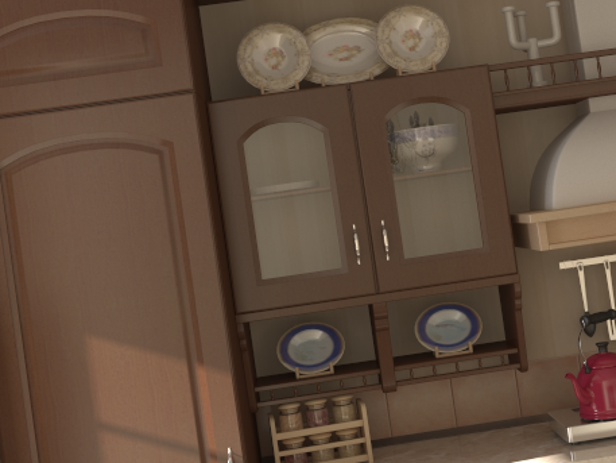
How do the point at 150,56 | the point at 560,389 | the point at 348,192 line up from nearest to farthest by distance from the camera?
the point at 150,56, the point at 348,192, the point at 560,389

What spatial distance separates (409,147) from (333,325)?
2.10ft

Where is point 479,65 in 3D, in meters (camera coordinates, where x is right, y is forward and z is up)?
(0.49, 3.37, 0.47)

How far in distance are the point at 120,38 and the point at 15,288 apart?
69cm

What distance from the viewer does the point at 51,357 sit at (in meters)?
3.08

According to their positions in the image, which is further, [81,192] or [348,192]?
[348,192]

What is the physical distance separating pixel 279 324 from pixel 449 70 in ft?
3.08

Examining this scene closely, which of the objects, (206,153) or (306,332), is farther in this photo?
(306,332)

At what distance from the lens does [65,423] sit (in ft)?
10.1

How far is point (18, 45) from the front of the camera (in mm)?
3064

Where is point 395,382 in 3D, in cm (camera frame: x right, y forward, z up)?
(25, 344, -43)

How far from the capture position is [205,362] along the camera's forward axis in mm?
3071

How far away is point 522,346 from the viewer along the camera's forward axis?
3.44 metres

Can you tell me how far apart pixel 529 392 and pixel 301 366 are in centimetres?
72

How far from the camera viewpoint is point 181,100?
3063 mm

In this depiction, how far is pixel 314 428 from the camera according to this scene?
344cm

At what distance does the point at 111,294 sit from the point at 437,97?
3.47 ft

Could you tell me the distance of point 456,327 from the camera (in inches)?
140

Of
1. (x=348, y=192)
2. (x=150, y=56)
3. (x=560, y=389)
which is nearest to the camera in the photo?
(x=150, y=56)

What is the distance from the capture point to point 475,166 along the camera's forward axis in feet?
11.0

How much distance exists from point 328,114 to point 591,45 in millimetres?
819

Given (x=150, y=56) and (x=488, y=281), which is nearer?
(x=150, y=56)

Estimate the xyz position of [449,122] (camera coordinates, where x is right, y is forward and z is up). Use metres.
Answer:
(0.40, 3.37, 0.31)
